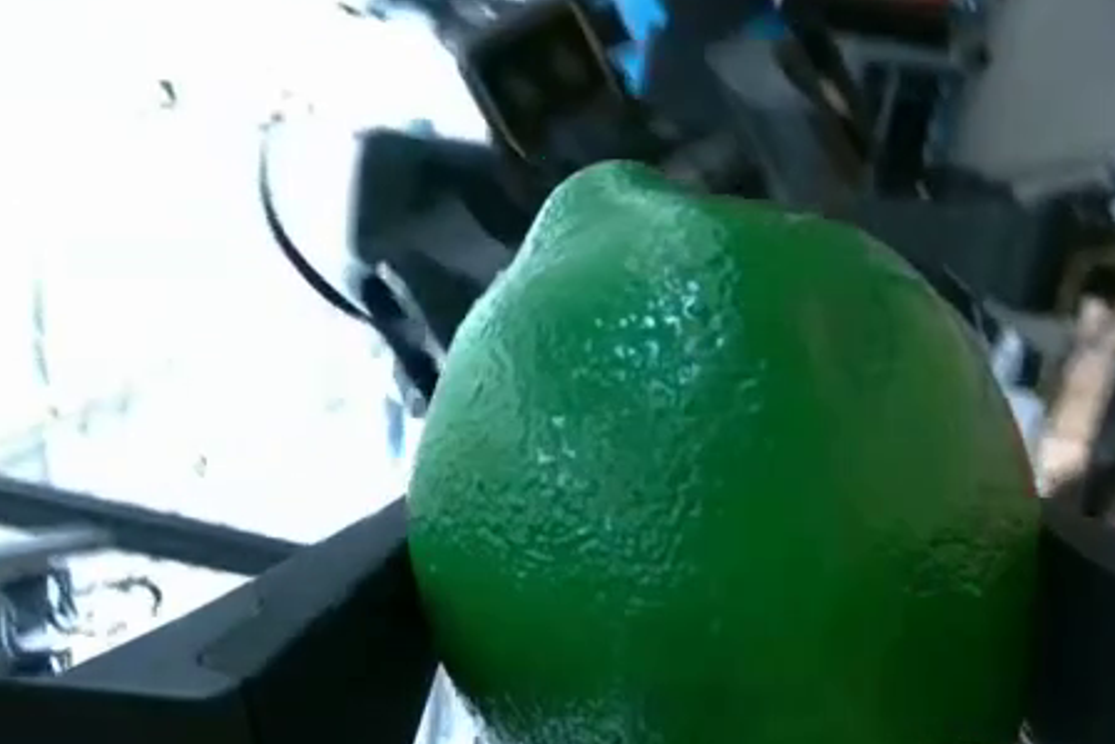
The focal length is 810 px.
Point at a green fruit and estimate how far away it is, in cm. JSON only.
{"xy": [727, 506], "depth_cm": 6.8}
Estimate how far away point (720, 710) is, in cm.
6.9
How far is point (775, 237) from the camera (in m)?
0.074
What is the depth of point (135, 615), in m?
2.641
